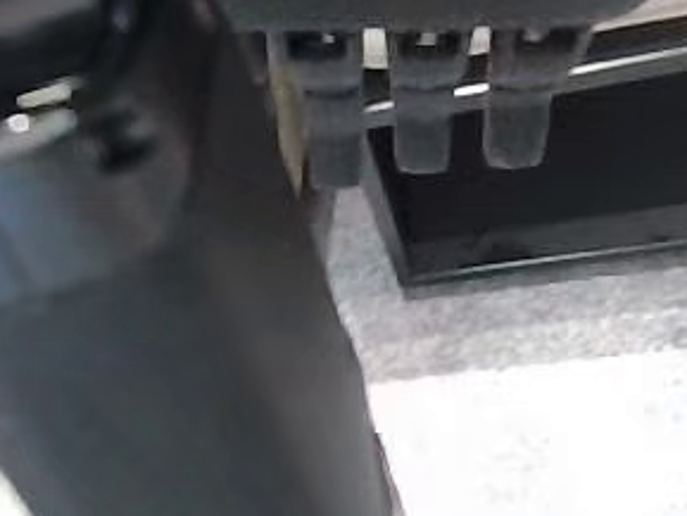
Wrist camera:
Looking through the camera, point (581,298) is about 55 cm away.
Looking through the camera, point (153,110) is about 5 cm away.
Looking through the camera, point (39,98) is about 5 cm away.
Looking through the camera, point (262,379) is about 6 cm away.
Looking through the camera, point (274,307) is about 6 cm away.
